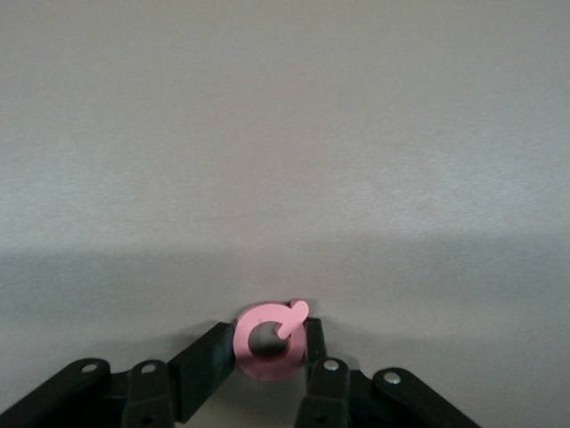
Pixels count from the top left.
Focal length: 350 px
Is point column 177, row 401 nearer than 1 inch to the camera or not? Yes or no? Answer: no
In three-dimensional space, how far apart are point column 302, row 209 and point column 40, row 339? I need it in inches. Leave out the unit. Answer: 5.2
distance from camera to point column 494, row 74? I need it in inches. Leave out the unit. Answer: 6.7
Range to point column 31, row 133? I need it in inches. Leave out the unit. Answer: 6.3
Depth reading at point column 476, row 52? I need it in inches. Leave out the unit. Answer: 6.7
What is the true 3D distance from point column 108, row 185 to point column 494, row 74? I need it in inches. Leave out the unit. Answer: 7.7
